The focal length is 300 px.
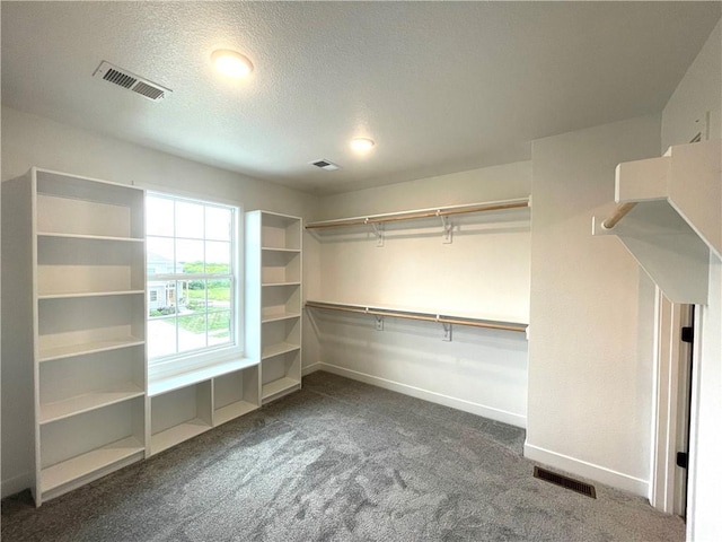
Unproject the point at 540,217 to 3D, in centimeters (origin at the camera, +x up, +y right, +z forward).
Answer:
(40, 136, 226)

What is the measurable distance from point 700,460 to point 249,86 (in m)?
2.69

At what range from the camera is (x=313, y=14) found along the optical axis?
1157mm

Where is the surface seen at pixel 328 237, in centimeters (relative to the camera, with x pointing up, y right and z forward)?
(46, -45, 418)

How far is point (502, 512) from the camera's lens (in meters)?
1.80

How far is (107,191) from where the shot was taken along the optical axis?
2.28 m

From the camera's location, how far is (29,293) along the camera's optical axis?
1.98 meters

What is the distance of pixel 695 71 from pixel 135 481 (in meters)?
3.93

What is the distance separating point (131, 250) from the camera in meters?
2.37

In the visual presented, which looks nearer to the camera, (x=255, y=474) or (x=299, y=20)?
(x=299, y=20)

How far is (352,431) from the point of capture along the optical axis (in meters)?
2.67

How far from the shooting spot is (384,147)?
2486 mm

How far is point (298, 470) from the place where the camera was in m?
2.16

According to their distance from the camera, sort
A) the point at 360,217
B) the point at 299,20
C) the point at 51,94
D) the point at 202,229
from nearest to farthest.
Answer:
the point at 299,20
the point at 51,94
the point at 202,229
the point at 360,217

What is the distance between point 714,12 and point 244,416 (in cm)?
390

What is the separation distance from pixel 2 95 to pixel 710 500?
3.90 metres

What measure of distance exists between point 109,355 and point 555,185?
11.8 ft

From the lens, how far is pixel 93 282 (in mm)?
2236

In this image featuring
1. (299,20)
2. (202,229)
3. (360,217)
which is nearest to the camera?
(299,20)

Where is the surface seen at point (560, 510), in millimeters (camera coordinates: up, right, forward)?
(-1447, 1202, 1811)

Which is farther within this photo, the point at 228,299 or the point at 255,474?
the point at 228,299

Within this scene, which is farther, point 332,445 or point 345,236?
point 345,236

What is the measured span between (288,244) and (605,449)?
344cm
